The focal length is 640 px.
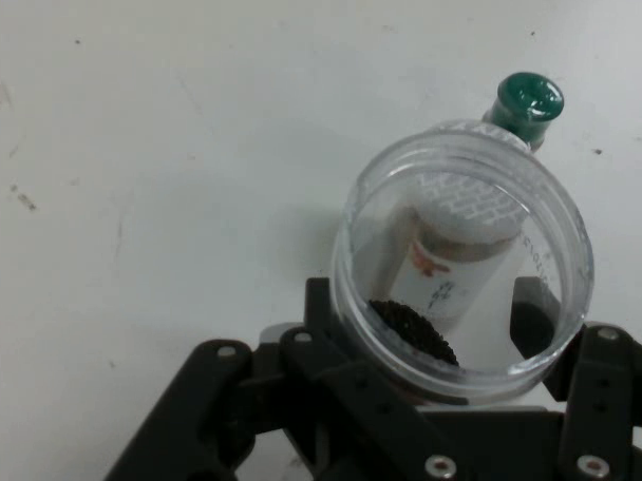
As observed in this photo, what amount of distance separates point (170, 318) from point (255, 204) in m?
0.094

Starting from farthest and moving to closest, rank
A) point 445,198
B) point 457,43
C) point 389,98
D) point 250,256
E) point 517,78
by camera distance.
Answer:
point 457,43
point 389,98
point 250,256
point 517,78
point 445,198

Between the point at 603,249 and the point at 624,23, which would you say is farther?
the point at 624,23

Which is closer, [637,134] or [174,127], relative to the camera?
[174,127]

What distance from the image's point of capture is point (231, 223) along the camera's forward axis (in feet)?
1.327

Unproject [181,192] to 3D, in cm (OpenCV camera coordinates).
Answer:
(-9.1, -3.1, 41.4)

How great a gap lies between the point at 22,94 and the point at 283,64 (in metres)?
0.186

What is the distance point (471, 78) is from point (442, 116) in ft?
0.170

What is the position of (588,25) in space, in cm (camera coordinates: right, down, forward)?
(23.1, -18.6, 55.6)

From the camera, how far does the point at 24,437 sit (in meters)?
0.321

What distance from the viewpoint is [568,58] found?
52.8 cm

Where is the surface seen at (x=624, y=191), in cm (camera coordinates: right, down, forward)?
(21.4, -3.5, 45.3)

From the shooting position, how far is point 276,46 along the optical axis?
501mm

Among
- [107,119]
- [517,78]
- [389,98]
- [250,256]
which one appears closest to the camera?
[517,78]

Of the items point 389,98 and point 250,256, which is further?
point 389,98

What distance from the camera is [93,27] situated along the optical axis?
0.491 metres

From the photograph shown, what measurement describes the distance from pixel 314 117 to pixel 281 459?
9.56 inches

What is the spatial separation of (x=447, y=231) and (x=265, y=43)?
0.280 metres

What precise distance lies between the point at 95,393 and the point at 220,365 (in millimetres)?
231

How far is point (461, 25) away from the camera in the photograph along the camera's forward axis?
0.539 m

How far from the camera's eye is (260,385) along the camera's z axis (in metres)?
0.136

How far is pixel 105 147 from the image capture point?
1.407ft

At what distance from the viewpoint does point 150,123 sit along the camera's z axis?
1.456 feet
